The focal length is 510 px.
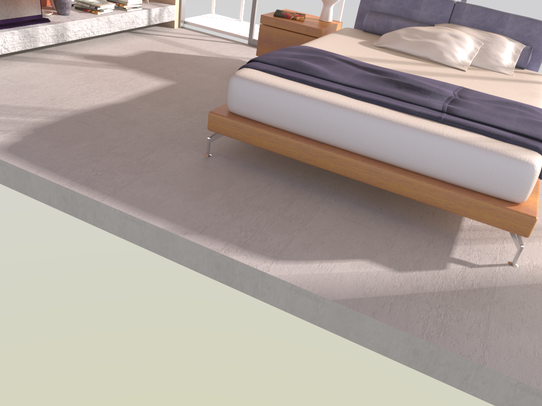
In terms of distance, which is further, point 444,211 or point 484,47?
point 484,47

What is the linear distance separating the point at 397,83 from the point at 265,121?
0.87 m

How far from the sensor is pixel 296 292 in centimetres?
236

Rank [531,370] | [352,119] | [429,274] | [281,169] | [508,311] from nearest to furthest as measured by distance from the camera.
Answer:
[531,370] → [508,311] → [429,274] → [352,119] → [281,169]

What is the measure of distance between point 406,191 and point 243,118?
1.09m

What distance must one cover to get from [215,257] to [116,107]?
75.1 inches

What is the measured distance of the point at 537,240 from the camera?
3.00m

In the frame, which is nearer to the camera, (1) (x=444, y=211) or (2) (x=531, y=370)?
(2) (x=531, y=370)

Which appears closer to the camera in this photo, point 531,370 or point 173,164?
point 531,370

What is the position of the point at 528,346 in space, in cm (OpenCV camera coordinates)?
(111, 62, 220)

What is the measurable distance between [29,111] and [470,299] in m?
3.08

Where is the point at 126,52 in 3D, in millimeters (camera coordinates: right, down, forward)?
(-1444, -1504, 5098)

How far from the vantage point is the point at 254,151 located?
139 inches

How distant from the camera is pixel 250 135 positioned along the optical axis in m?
3.14

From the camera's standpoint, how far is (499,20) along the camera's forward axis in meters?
4.37

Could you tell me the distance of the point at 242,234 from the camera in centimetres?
263

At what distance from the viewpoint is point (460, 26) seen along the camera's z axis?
436 centimetres

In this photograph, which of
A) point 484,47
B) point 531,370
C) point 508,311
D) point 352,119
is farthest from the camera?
point 484,47

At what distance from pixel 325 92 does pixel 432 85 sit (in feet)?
2.58

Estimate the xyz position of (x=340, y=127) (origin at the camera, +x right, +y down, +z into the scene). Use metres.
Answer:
(0.39, -0.43, 2.89)

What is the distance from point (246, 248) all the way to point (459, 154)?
121 cm

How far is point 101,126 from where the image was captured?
3532mm

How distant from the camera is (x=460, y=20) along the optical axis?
14.7 ft
